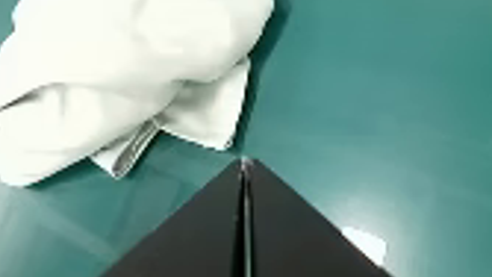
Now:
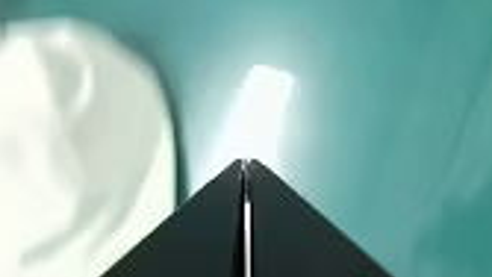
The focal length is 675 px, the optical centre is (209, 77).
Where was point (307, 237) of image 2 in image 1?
on the gripper
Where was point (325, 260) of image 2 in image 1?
on the gripper
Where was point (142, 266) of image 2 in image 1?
on the gripper
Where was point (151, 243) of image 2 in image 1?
on the gripper
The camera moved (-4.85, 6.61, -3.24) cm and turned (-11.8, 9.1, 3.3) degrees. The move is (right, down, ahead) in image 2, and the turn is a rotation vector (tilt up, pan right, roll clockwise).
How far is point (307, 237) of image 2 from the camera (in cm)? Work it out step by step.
Match in image 1: it moves with the camera, so can't triangulate
Depth by eye ≈ 12.4 cm
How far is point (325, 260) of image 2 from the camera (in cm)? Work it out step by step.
Match in image 1: it moves with the camera, so can't triangulate
Depth by eye ≈ 11.4 cm
